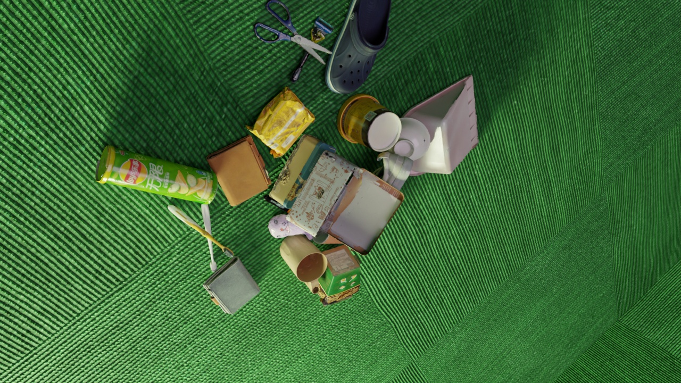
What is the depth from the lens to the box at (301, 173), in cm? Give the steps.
Edge pixels: (321, 141), (272, 202)
Real size across the line of sight ≈ 17.7 cm
Size in pixels = √((321 - 272)² + (202 - 141)²) = 78 px
Focal length ≈ 490 px
Depth = focal length · real size / size in pixels = 490 · 17.7 / 78 = 111.2 cm
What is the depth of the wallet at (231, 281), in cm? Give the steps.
Edge pixels: (211, 297), (246, 268)
Real size across the line of sight ≈ 10.8 cm
Size in pixels = √((246 - 211)² + (297 - 268)²) = 45 px
Depth = focal length · real size / size in pixels = 490 · 10.8 / 45 = 117.6 cm
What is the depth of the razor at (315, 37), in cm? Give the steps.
Edge pixels: (329, 24), (289, 79)
Real size across the line of sight ≈ 14.2 cm
Size in pixels = √((329 - 289)² + (79 - 24)²) = 68 px
Depth = focal length · real size / size in pixels = 490 · 14.2 / 68 = 102.3 cm
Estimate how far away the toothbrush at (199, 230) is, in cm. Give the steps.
Edge pixels: (168, 205), (233, 256)
Real size across the line of sight ≈ 17.9 cm
Size in pixels = √((233 - 168)² + (256 - 205)²) = 83 px
Depth = focal length · real size / size in pixels = 490 · 17.9 / 83 = 105.7 cm
